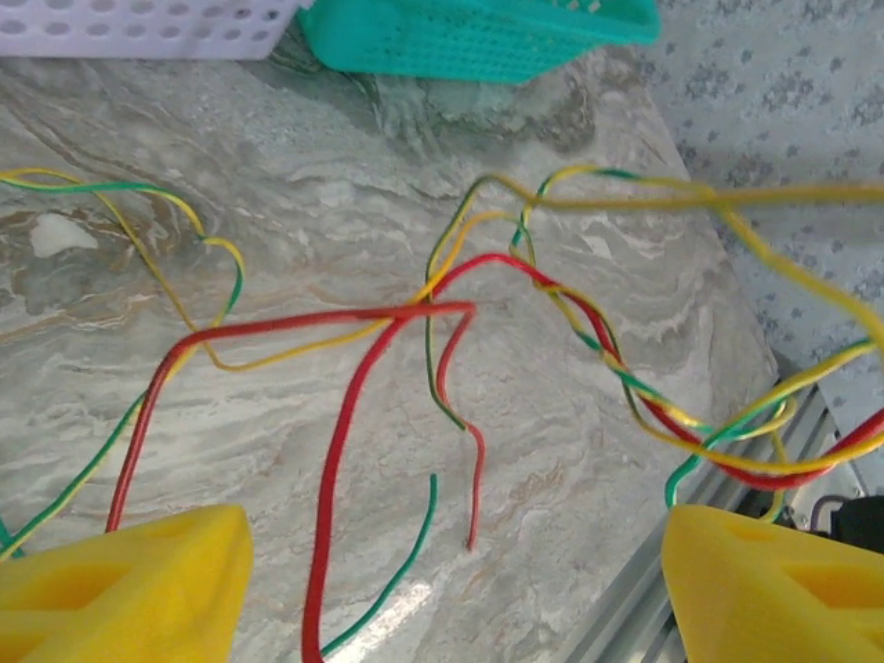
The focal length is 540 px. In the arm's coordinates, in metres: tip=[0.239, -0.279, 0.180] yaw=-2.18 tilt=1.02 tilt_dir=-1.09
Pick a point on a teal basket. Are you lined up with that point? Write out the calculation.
Teal basket: at (467, 40)
Spot straight below the gripper: (210, 552)
Error right in the picture ≈ 0.080 m
Error up in the picture ≈ 0.278 m
Picture right, in the arm's axes = (cos(yaw), sin(yaw)) = (cos(-2.18), sin(-2.18)) = (-0.572, -0.820)
Picture up, in the arm's axes = (-sin(yaw), cos(yaw)) = (0.820, -0.572)
Move = error right × picture right + error up × picture up = 0.080 × (-0.572, -0.820) + 0.278 × (0.820, -0.572) = (0.182, -0.225) m
New position = tip + move = (0.239, -0.279) + (0.182, -0.225) = (0.421, -0.504) m
Length of the move = √(0.182² + (-0.225)²) = 0.289 m
Lined up (within 0.02 m)? 0.289 ≥ 0.02, so no
